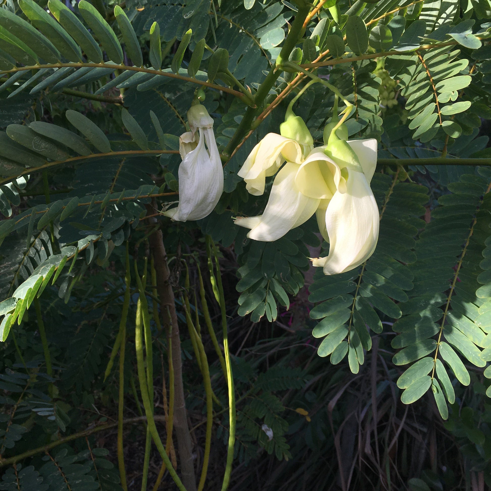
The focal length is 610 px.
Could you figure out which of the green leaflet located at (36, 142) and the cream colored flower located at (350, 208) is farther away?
green leaflet
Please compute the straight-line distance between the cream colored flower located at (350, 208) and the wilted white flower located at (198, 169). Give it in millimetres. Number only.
83
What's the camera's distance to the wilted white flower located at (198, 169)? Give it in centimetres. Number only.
31.8
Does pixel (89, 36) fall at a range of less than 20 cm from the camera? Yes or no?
no
